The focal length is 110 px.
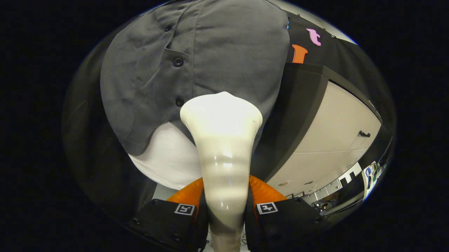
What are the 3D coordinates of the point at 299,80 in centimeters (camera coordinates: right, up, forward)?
(11.8, 9.6, 14.6)

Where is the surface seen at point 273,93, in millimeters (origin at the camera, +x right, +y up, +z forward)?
(76, 72, 172)

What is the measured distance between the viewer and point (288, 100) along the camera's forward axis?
176 millimetres

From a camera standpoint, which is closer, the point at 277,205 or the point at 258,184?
the point at 277,205

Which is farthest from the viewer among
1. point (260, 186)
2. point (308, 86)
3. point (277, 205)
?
point (308, 86)

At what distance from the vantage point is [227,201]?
0.255ft

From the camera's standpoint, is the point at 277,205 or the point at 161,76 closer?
the point at 277,205

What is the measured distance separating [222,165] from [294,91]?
0.176m

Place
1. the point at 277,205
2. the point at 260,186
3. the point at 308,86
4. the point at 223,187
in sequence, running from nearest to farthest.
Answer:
1. the point at 277,205
2. the point at 223,187
3. the point at 260,186
4. the point at 308,86

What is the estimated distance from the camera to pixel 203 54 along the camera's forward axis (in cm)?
13.8

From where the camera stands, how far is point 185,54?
0.430 ft

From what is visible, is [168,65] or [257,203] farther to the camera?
[168,65]

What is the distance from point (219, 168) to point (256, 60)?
18.4 centimetres

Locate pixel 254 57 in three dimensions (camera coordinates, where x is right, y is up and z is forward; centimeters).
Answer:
(4.3, 13.5, 14.5)

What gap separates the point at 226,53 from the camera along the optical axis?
0.141 metres

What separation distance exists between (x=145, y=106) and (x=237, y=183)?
0.206 m

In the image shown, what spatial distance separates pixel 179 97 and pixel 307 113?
20.6 cm

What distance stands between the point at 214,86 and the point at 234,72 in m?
0.041

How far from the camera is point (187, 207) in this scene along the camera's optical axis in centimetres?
6.3

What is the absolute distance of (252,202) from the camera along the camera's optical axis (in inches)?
3.07

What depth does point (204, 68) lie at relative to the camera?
15.3 cm

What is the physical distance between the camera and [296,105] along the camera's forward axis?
0.534ft
